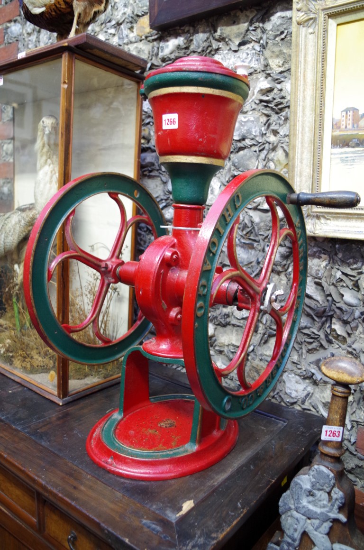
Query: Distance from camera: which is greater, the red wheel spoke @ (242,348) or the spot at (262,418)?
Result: The spot at (262,418)
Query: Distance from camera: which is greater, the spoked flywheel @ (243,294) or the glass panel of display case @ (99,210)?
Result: The glass panel of display case
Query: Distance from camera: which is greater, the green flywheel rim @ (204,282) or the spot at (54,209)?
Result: The spot at (54,209)
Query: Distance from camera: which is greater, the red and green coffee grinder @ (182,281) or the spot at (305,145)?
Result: The spot at (305,145)
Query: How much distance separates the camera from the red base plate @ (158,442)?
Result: Roughly 117.2 centimeters
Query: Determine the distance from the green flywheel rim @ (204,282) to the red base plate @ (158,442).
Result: Roughly 33.2 centimeters
